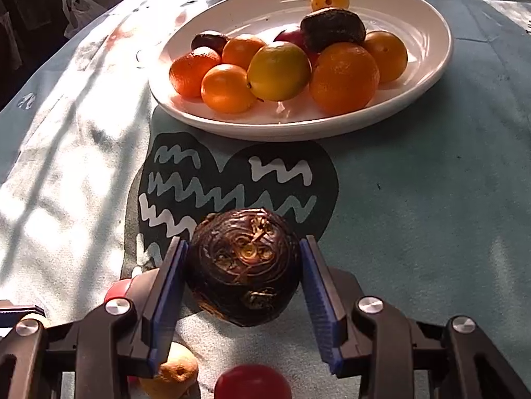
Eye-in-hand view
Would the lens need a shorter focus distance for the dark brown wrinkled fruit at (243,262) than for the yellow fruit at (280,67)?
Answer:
Yes
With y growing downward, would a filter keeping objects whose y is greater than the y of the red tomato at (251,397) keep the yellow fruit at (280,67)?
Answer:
No
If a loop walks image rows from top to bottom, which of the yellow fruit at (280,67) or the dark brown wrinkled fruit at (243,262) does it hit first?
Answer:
The yellow fruit
